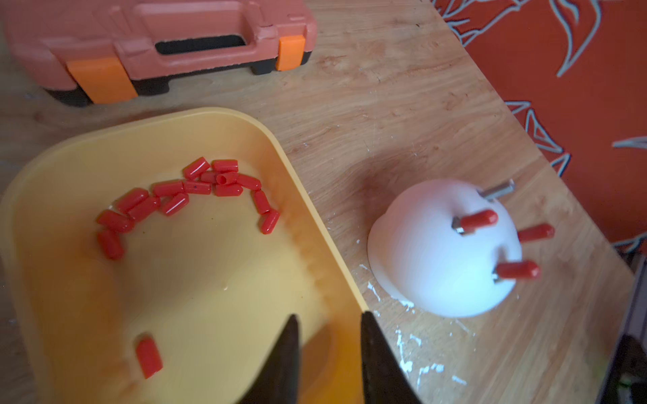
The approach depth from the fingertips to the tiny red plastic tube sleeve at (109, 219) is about 9.3 centimetres.
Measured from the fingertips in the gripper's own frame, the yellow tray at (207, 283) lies 10.4 centimetres left, 6.5 centimetres down and 8.0 centimetres forward.
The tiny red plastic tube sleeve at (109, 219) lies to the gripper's left.
